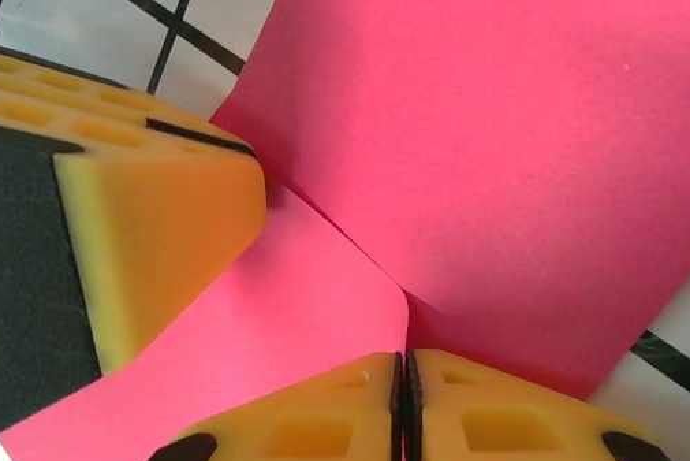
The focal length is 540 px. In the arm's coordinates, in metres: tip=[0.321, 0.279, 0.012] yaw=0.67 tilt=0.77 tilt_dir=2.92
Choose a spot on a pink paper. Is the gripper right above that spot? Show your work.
Pink paper: pixel (537, 64)
Going straight down, the gripper lands at: (416, 375)
Gap right in the picture ~ 0.025 m
Gap up in the picture ~ 0.051 m
Picture right, in the arm's axes = (cos(yaw), sin(yaw)) = (cos(0.67), sin(0.67)) = (0.784, 0.621)
Picture up, in the arm's axes = (-sin(yaw), cos(yaw)) = (-0.621, 0.784)
Move = gap right * picture right + gap up * picture up = 0.025 * (0.784, 0.621) + 0.051 * (-0.621, 0.784) = (-0.012, 0.056) m
New position = tip + move = (0.321, 0.279) + (-0.012, 0.056) = (0.309, 0.335) m
Distance to move = sqrt((-0.012)**2 + 0.056**2) = 0.057 m
Lined up (within 0.02 m)? 0.057 >= 0.02, so no
